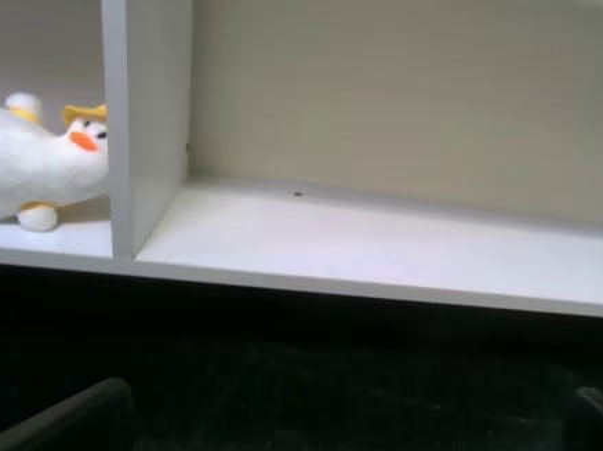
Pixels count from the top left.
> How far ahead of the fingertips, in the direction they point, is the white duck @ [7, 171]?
20.5 centimeters
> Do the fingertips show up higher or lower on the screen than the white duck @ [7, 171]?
lower
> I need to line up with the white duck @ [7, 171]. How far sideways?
22.7 centimeters to the left
